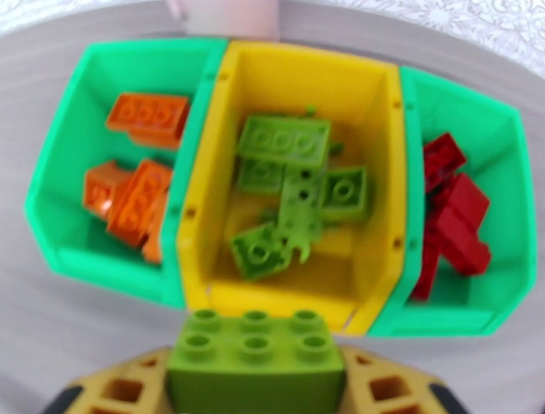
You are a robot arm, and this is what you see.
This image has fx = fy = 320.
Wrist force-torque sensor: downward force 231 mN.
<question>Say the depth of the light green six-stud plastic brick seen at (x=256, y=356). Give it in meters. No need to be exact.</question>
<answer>0.07 meters</answer>
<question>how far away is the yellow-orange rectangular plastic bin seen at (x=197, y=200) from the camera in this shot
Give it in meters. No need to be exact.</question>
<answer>0.17 meters</answer>
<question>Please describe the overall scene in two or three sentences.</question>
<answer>Three open plastic containers stand side by side on a grey surface, with a yellow one between two green ones. The left container holds orange bricks, the middle one holds green pieces, and the right one holds red bricks. In the foreground, a gripper holds a green studded brick.</answer>
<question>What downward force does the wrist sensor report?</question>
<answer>231 mN.</answer>
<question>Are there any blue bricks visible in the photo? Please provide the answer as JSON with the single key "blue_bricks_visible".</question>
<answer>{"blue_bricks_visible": false}</answer>
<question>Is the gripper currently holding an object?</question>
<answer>Yes, the gripper is holding an object.</answer>
